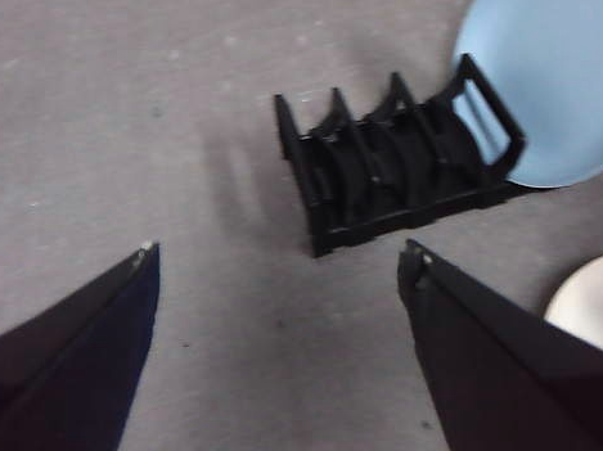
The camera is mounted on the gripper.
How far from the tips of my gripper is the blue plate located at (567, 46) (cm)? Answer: 42.0
